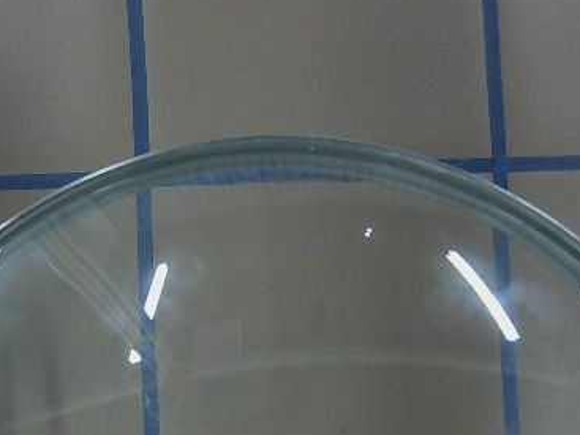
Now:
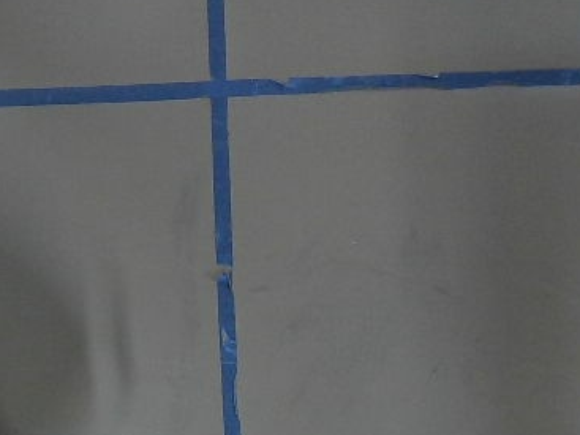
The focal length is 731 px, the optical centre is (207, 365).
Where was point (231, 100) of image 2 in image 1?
[154, 189]
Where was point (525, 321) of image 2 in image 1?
[424, 388]
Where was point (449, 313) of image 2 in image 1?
[354, 381]
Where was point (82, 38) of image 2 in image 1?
[21, 133]
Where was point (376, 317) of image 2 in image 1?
[287, 383]
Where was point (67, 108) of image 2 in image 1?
[6, 194]
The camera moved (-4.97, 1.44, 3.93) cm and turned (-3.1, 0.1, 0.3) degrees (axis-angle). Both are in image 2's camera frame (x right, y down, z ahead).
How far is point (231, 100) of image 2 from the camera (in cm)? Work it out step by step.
In image 1: (154, 189)
Lens distortion: small
With the camera's turn undone = (154, 189) rotated by (3.1, -0.1, -0.3) degrees = (151, 147)
Disparity in x = 151 - 231 = -80 px
Pixels from centre = 151 - 207 = -56 px
Depth = (focal length · move right - pixels from centre · move ahead) / disparity = (731 · (-4.97) - (-56) · 3.93) / (-80) = (-3633.07 - (-220.08)) / (-80) = -3412.99 / (-80) = 42.7 cm
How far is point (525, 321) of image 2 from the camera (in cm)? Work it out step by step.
In image 1: (424, 388)
Lens distortion: small
With the camera's turn undone = (424, 388) rotated by (3.1, -0.1, -0.3) degrees = (423, 347)
Disparity in x = 423 - 525 = -102 px
Pixels from centre = 423 - 207 = 216 px
Depth = (focal length · move right - pixels from centre · move ahead) / disparity = (731 · (-4.97) - 216 · 3.93) / (-102) = (-3633.07 - 848.88) / (-102) = -4481.95 / (-102) = 43.9 cm
